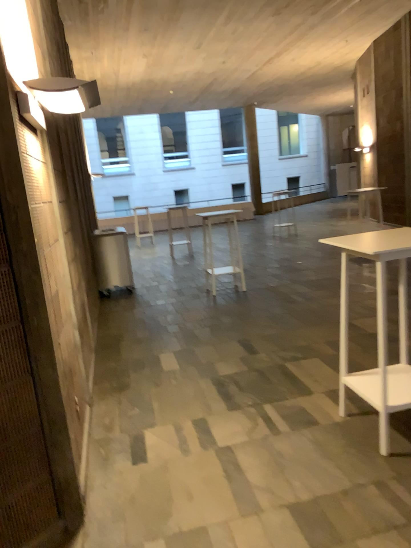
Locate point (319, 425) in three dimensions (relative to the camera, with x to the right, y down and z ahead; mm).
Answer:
(726, 1003, 2883)

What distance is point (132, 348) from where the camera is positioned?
463cm

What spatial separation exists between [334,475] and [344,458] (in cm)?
17

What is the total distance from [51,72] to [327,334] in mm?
3382

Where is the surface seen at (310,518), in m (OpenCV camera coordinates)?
(0.50, 1.17, 2.13)

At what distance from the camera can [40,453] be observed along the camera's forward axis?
2.12 meters

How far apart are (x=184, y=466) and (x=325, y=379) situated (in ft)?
4.59

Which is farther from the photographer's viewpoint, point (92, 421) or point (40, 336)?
point (92, 421)

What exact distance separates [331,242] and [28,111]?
1.78 meters

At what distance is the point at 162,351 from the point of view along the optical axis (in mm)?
4508

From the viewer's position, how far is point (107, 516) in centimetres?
229

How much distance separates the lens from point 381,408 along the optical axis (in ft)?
8.35

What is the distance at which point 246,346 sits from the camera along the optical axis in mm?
4375

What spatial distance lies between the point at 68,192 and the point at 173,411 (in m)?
2.31

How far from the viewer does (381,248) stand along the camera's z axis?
7.82ft

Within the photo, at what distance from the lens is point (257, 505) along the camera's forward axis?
2.25m

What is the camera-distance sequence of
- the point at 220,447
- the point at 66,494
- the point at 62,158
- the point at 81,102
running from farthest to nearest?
the point at 62,158, the point at 220,447, the point at 81,102, the point at 66,494

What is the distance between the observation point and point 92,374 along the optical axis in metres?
3.97

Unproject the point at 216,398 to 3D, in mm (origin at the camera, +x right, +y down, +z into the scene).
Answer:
(88, 980, 3418)

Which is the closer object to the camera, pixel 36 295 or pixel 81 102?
pixel 36 295

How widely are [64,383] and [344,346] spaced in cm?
186

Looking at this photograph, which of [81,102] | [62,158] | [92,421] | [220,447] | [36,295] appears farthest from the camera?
[62,158]
